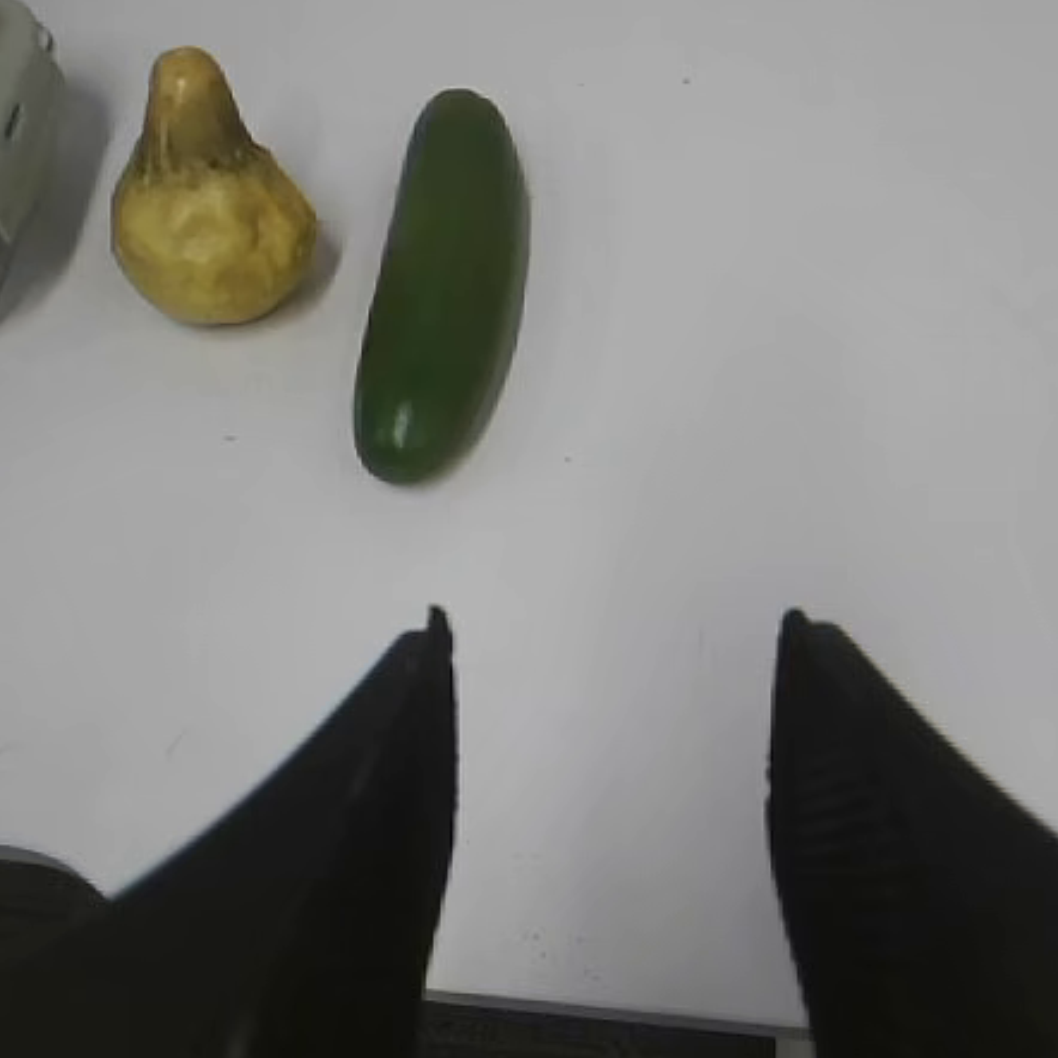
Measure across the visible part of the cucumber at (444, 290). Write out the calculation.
Physical size ≈ 5.2 cm
Opposite edges: (379, 275), (521, 308)
Apparent size = sqrt((521 - 379)^2 + (308 - 275)^2) = 146 px
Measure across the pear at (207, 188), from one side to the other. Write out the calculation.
Physical size ≈ 6.1 cm
Opposite edges: (114, 250), (266, 151)
Apparent size = sqrt((266 - 114)^2 + (250 - 151)^2) = 181 px
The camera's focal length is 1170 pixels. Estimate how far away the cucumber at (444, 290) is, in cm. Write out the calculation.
Distance = focal length * physical size / apparent size = 1170 * 5.2 / 146 = 41.7 cm
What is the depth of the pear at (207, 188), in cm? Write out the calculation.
Distance = focal length * physical size / apparent size = 1170 * 6.1 / 181 = 39.4 cm
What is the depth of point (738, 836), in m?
0.338
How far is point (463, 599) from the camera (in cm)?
37.8
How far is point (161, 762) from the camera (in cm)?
34.5
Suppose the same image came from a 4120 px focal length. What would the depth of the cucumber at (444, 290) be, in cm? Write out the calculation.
Distance = focal length * physical size / apparent size = 4120 * 5.2 / 146 = 146.7 cm
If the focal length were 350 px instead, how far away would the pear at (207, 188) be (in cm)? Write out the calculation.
Distance = focal length * physical size / apparent size = 350 * 6.1 / 181 = 11.8 cm
